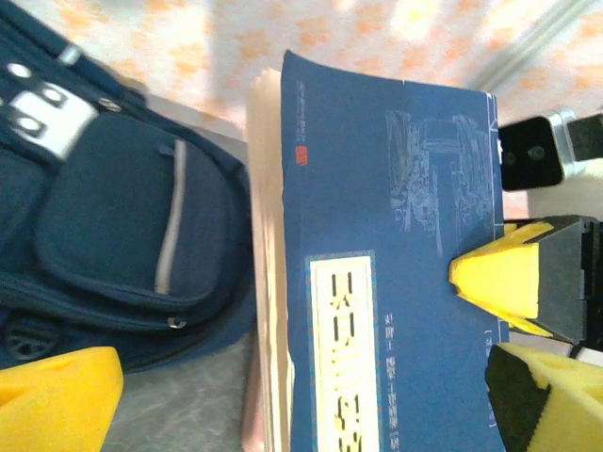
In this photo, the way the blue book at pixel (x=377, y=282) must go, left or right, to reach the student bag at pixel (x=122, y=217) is left.
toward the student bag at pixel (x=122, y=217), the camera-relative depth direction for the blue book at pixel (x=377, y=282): farther
